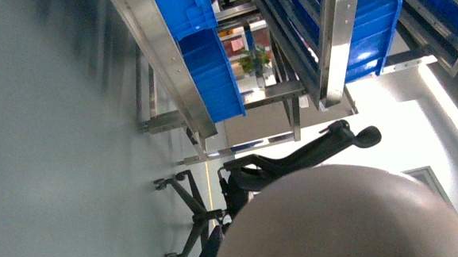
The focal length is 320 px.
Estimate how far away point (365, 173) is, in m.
0.083
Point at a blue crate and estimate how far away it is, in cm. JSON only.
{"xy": [206, 59], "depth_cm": 114.5}
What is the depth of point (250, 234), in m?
0.083
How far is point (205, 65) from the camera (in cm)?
115.1
